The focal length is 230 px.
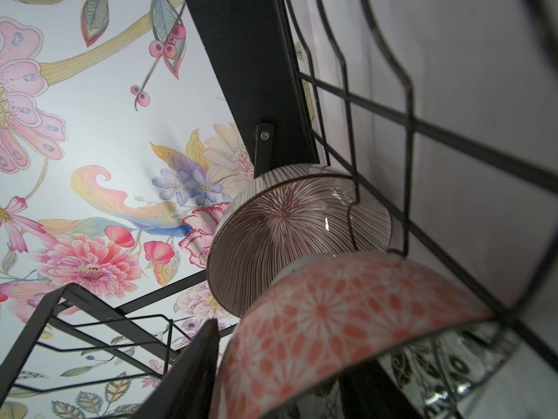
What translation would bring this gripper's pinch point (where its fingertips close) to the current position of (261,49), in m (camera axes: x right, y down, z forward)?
(-0.007, -0.129, 0.029)

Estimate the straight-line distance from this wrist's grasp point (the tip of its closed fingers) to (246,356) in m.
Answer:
0.028

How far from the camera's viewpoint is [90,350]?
402mm

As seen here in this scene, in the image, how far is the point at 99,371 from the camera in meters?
0.434

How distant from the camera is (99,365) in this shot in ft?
1.394

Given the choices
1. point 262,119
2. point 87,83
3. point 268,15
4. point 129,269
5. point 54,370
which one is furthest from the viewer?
point 54,370

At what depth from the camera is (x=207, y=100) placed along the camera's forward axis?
0.807 feet

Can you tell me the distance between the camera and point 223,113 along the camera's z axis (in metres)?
0.256

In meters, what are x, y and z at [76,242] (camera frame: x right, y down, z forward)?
(-0.260, 0.040, 0.296)

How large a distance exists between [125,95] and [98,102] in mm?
27

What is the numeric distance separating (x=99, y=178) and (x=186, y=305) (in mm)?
237

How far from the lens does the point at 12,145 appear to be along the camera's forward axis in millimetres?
226

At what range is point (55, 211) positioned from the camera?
0.270 m

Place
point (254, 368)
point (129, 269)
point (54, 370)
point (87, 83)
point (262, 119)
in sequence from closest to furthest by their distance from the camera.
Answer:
point (254, 368) → point (262, 119) → point (87, 83) → point (129, 269) → point (54, 370)

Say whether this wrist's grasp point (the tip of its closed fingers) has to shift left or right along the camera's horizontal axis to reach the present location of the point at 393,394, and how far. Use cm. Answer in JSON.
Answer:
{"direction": "right", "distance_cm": 3.3}

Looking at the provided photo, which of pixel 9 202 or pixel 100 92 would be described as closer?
pixel 100 92

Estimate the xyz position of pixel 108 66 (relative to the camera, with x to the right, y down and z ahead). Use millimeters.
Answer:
(-161, -127, 212)

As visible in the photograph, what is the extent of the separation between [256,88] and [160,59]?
0.484ft

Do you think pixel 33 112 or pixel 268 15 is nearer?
pixel 268 15

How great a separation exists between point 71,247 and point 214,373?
12.55 inches

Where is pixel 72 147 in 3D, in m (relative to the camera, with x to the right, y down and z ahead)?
(-0.218, -0.062, 0.239)

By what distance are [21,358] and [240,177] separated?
0.745ft

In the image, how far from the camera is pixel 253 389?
2.46 inches

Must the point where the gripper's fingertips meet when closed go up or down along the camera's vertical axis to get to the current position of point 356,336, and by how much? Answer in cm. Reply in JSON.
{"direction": "up", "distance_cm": 1.6}

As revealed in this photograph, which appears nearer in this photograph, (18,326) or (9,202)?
(9,202)

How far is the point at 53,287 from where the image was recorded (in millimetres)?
321

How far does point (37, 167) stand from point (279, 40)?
11.25 inches
